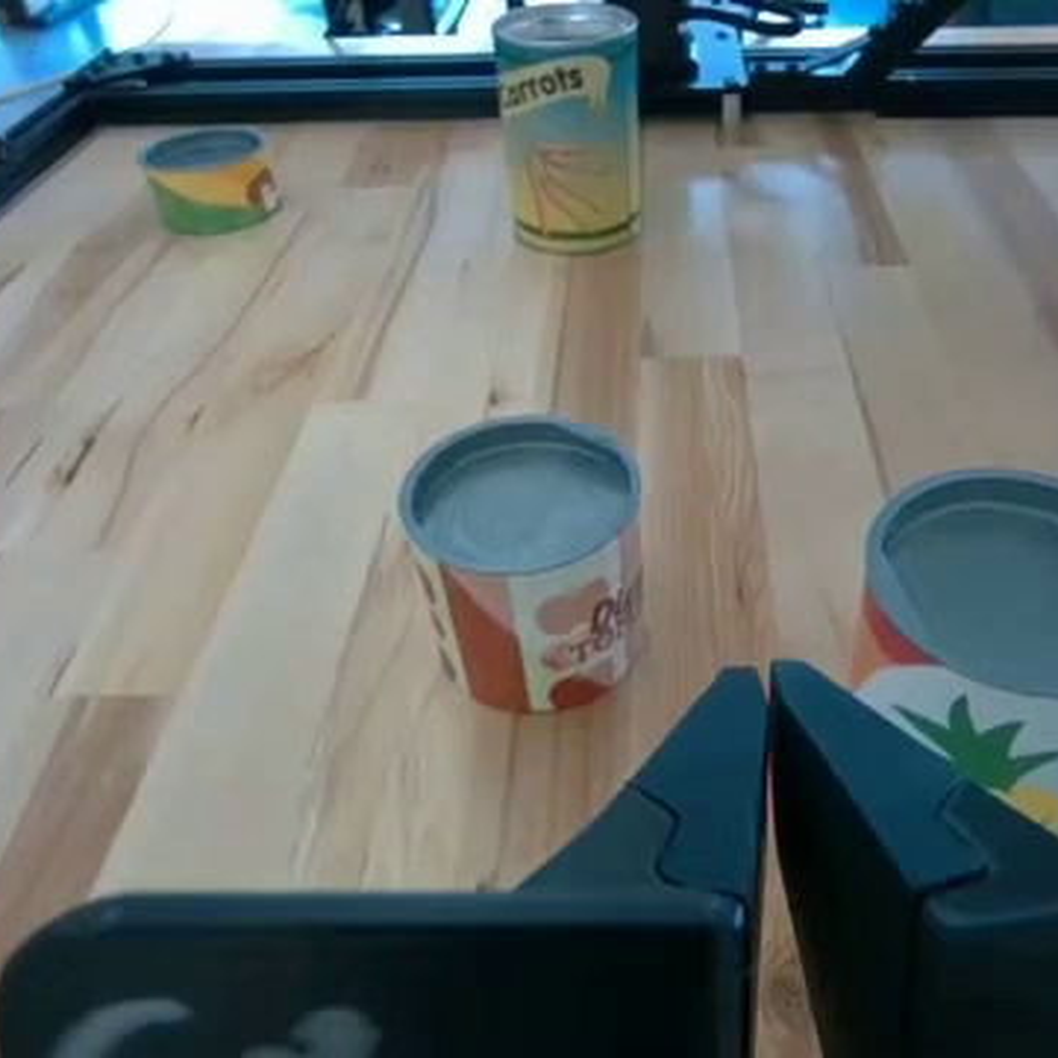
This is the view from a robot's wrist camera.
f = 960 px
Prompt: Would an on-camera flash light the red-labelled can at (518, 504) less strongly than the yellow-green can at (577, 160)?
Response: No

Prompt: Suppose we store range-from-camera for the red-labelled can at (518, 504) and the yellow-green can at (577, 160). Which gets the maximum of the two ranges, the red-labelled can at (518, 504) or the yellow-green can at (577, 160)?
Response: The yellow-green can

